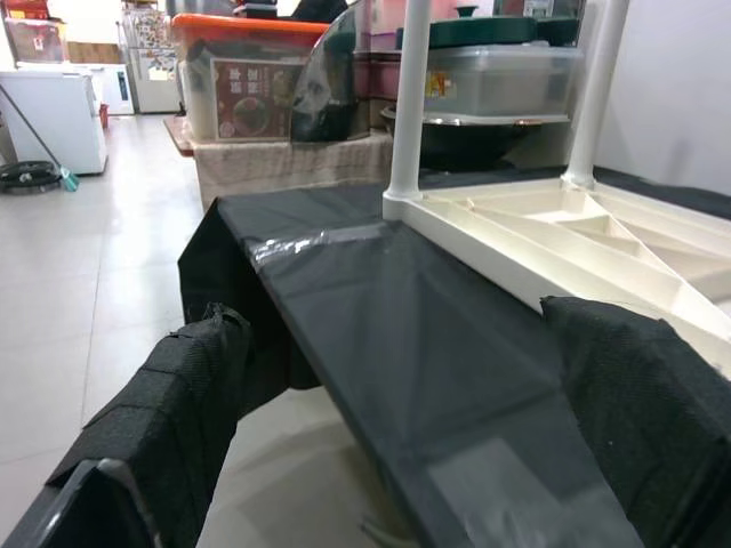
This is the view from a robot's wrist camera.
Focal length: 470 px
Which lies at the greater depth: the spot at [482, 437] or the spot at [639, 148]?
spot at [639, 148]
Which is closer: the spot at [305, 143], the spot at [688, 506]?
spot at [688, 506]
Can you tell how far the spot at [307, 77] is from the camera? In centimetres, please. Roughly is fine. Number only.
117
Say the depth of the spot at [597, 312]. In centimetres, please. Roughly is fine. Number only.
9
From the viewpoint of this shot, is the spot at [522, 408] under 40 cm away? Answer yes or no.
Yes
